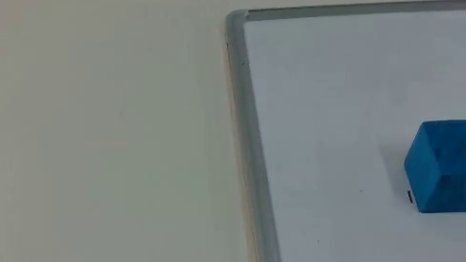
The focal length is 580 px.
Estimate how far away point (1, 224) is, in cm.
45.5
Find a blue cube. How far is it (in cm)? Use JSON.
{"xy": [434, 163], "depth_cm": 41.8}
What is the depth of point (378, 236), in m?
0.440
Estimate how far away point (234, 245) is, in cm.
43.9
